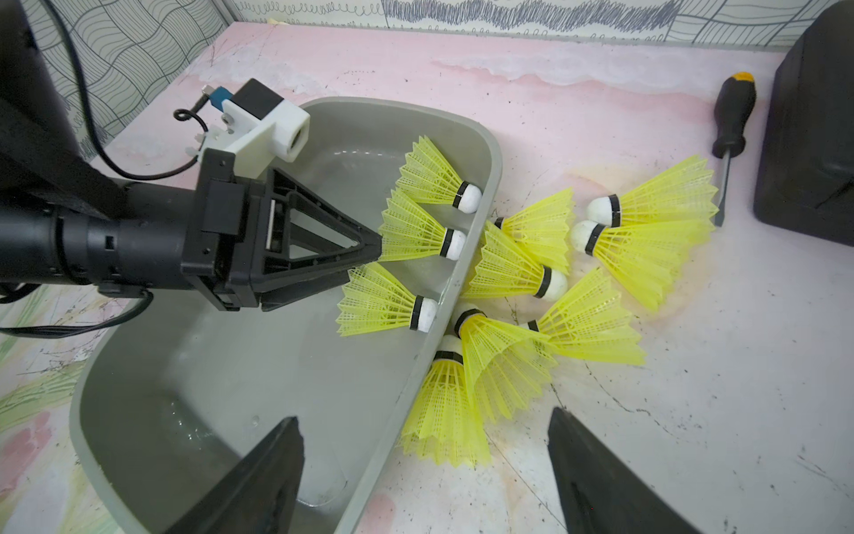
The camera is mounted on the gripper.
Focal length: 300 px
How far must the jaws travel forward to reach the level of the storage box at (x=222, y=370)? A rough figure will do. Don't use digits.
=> One hundred forty-one millimetres.
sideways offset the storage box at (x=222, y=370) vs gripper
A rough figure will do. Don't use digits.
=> Left: one hundred eighty-seven millimetres.
